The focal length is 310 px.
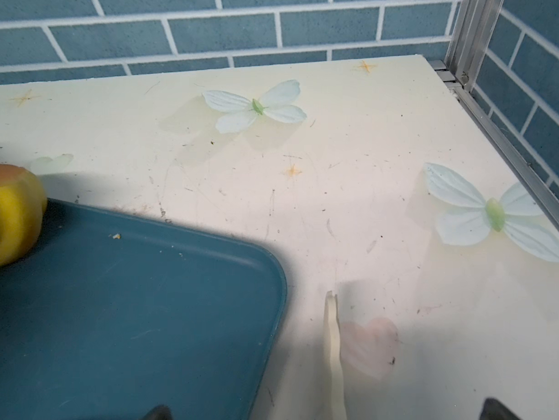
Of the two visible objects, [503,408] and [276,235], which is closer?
[503,408]

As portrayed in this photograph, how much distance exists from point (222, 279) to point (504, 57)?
392 mm

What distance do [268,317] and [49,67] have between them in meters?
0.409

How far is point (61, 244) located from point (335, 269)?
182 millimetres

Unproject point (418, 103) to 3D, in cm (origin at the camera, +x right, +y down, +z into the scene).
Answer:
(14.6, -10.3, 31.4)

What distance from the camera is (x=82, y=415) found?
15.3cm

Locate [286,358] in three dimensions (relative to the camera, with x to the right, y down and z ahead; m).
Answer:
(0.005, 0.075, 0.162)

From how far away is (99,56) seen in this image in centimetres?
40.9

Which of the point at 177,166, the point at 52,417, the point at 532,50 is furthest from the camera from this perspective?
the point at 532,50

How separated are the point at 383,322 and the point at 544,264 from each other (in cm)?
11.9

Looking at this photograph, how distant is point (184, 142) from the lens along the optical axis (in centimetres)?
29.6

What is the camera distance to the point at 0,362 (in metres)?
0.176

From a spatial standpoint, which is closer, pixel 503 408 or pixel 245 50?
pixel 503 408

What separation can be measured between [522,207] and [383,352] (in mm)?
159

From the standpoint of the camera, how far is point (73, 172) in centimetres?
28.2

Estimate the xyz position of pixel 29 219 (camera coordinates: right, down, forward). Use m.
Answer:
(-0.146, 0.007, 0.206)

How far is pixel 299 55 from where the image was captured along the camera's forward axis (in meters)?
0.411

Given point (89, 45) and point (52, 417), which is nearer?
point (52, 417)

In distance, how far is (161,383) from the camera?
15.8 cm

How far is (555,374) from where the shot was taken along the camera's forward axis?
0.138 m

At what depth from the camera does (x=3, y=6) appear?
0.376 meters

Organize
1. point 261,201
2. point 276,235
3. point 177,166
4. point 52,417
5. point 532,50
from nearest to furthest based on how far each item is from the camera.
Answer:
point 52,417 → point 276,235 → point 261,201 → point 177,166 → point 532,50

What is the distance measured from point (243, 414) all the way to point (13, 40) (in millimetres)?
451
